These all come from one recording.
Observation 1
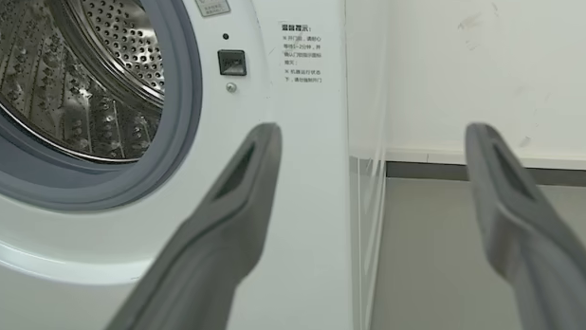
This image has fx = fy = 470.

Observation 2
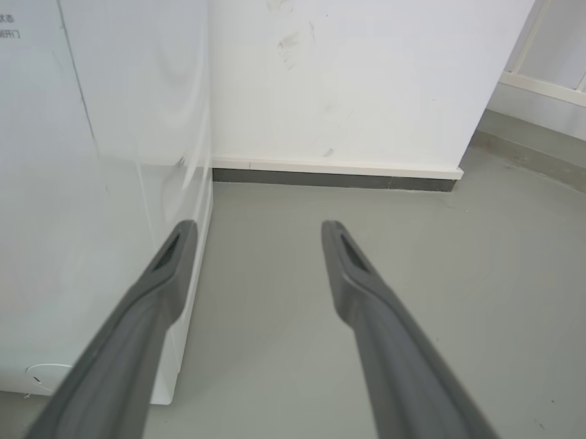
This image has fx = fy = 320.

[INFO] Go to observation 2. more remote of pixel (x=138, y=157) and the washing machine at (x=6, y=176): pixel (x=138, y=157)
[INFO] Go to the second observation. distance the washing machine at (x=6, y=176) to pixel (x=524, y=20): 37.5 inches
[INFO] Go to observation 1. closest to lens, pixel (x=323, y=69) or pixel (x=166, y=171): pixel (x=323, y=69)
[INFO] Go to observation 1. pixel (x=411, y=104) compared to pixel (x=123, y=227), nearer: pixel (x=123, y=227)
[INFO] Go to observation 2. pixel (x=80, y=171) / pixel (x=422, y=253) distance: 29.1 inches
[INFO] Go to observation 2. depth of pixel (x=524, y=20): 27.8 inches
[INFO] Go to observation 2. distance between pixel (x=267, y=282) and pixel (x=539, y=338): 20.1 inches
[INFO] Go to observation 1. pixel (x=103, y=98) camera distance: 34.5 inches
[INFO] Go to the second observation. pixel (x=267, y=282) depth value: 25.5 inches
